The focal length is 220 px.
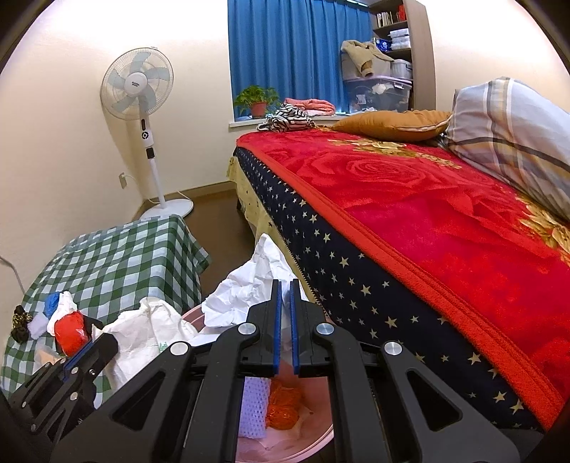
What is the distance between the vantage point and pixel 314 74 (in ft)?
6.10

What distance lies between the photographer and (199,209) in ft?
4.56

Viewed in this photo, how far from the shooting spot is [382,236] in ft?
0.64

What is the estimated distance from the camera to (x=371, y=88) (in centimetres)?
168.4

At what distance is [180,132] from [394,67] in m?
2.24

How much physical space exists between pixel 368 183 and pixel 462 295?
20.6 cm

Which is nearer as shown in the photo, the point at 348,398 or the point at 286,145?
the point at 348,398

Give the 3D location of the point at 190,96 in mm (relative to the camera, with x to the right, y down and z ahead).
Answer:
(-634, -924, 1157)

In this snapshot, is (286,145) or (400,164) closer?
(400,164)

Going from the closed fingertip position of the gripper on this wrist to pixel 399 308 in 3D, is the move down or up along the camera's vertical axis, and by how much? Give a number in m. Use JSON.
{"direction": "down", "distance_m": 0.022}

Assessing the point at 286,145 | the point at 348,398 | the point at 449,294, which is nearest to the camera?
the point at 348,398

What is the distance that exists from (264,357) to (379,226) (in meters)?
0.18

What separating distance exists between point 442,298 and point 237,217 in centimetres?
123.2

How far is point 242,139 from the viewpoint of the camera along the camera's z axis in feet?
2.97

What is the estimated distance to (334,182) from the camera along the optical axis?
306 mm

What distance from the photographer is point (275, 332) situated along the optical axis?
8.2cm

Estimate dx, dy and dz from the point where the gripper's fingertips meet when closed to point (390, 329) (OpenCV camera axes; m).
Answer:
(0.088, 0.044, 0.027)

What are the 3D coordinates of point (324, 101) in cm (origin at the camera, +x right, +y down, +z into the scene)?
(32.6, -109.2, 154.6)

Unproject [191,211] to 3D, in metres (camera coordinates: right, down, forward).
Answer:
(-0.626, -0.155, 1.375)

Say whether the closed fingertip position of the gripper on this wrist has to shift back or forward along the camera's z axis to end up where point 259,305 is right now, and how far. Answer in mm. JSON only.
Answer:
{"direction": "back", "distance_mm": 30}

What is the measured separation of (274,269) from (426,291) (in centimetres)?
11.3

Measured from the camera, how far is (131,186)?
1185mm

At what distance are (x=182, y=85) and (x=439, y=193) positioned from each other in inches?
60.94

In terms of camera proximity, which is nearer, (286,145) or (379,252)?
(379,252)

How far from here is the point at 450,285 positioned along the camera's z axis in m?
0.13

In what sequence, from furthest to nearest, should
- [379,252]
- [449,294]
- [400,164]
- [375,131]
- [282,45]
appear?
[282,45] → [375,131] → [400,164] → [379,252] → [449,294]

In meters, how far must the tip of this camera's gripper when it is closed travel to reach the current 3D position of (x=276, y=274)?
0.01
